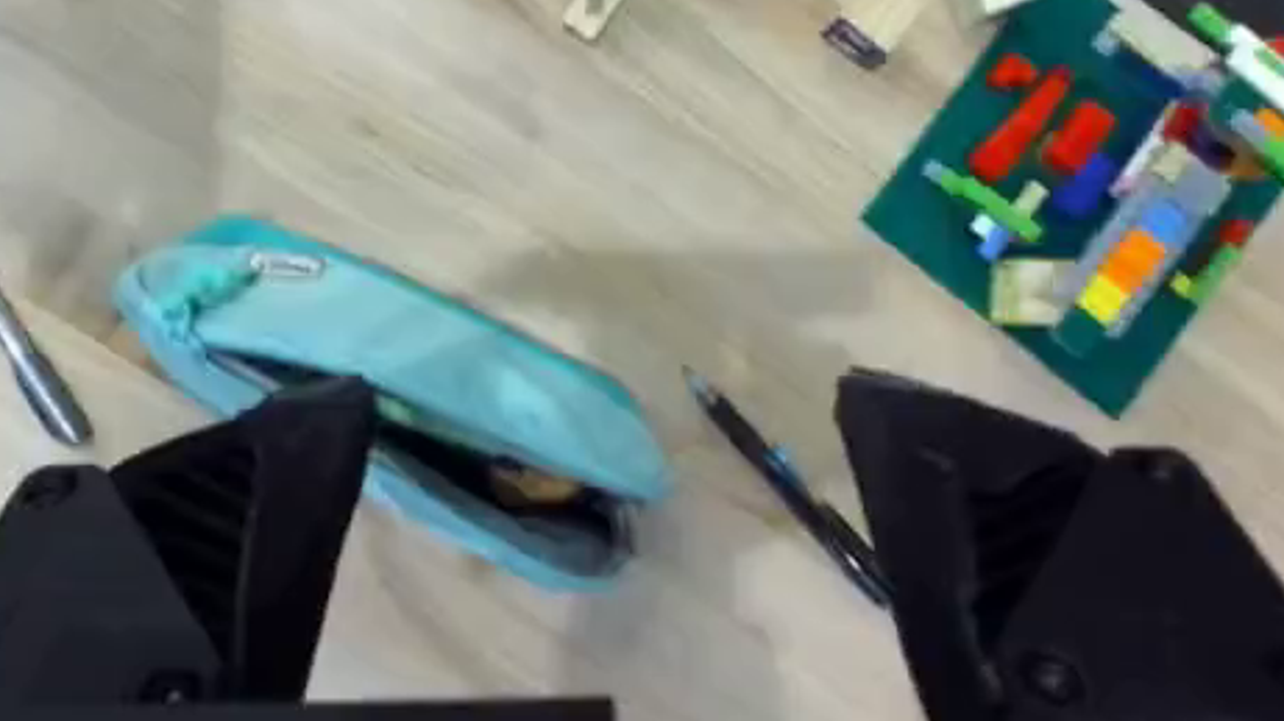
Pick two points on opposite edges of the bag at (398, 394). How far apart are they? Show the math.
True span ≈ 22.8 cm
Opposite edges: (134, 265), (637, 511)
Apparent span = √((637 - 134)² + (511 - 265)²) = 560 px
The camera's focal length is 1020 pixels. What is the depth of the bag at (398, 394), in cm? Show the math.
Distance from the camera = focal length · true span / apparent span = 1020 · 22.8 / 560 = 41.5 cm
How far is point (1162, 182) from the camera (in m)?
0.419
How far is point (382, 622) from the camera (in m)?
0.461
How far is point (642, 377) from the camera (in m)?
0.472
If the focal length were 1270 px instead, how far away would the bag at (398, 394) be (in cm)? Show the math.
Distance from the camera = focal length · true span / apparent span = 1270 · 22.8 / 560 = 51.7 cm
